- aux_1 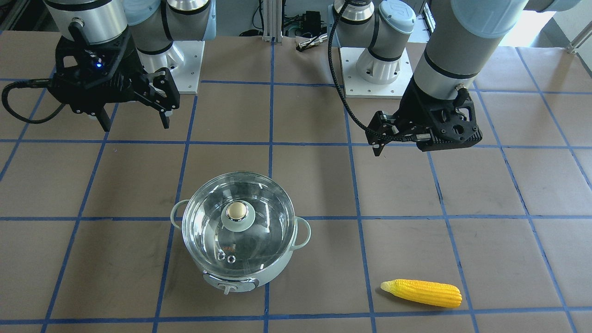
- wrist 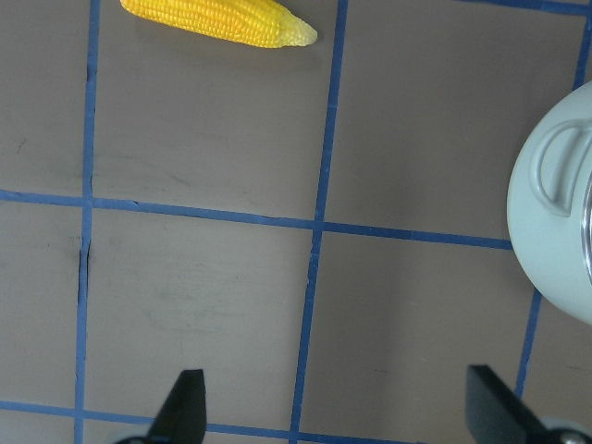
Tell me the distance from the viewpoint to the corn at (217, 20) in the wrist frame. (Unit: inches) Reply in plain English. Somewhere near 15 inches.
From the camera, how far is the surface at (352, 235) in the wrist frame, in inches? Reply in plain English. Roughly 17 inches.
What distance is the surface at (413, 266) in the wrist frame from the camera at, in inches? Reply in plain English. About 18 inches.
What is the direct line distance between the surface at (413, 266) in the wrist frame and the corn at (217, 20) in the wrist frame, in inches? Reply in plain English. Around 12 inches.
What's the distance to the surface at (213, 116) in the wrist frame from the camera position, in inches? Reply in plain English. The depth is 17 inches.
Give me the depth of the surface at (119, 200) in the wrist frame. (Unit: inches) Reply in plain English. About 17 inches.
